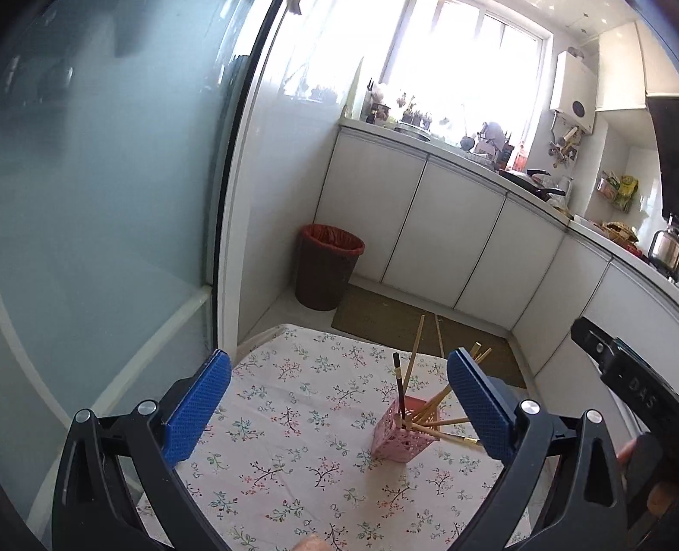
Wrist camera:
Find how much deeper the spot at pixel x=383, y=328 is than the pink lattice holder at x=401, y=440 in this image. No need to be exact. Roughly 80 centimetres.
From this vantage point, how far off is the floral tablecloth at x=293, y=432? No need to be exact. Roughly 38 centimetres.
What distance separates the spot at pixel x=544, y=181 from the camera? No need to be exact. Roughly 113 centimetres.
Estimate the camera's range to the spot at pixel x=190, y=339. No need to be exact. Roughly 32 centimetres.
